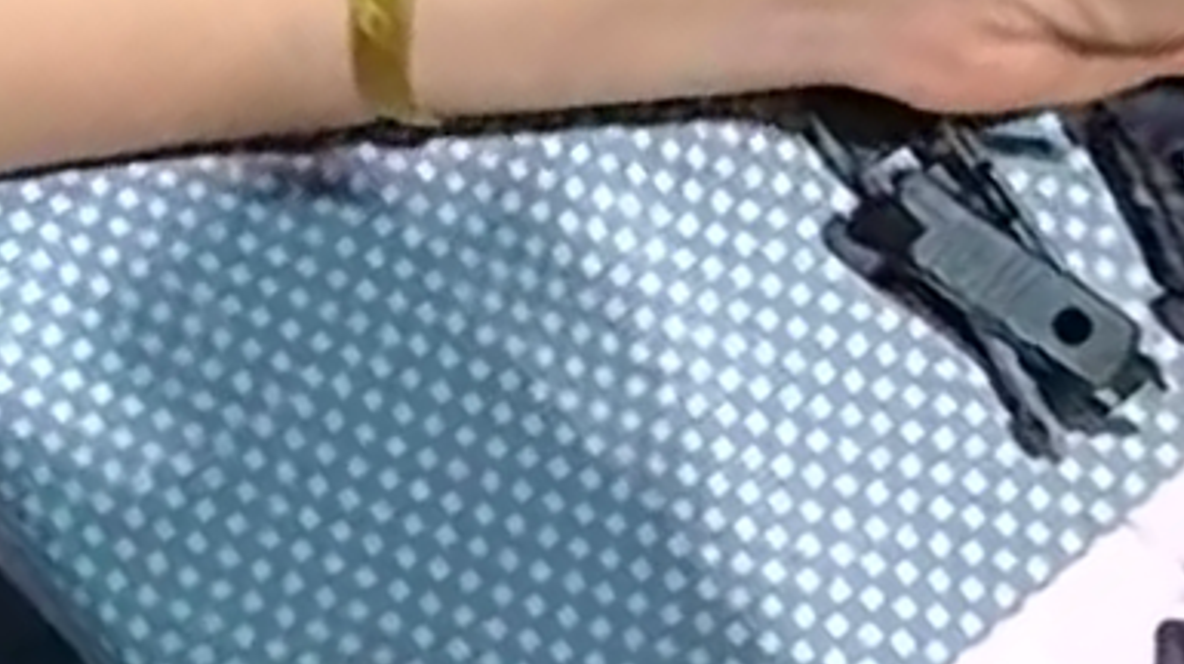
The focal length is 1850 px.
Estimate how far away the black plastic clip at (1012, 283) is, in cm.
27.6
